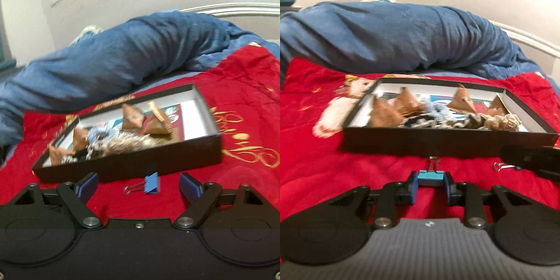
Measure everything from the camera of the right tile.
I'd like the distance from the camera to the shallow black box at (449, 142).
Somewhere near 7.1 inches.
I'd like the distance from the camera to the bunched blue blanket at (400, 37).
Somewhere near 17.5 inches.
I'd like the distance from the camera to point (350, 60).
Somewhere near 17.7 inches.
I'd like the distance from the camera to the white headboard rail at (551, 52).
Somewhere near 30.7 inches.
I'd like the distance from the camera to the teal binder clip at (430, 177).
Somewhere near 6.0 inches.
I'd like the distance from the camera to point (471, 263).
Somewhere near 1.5 inches.
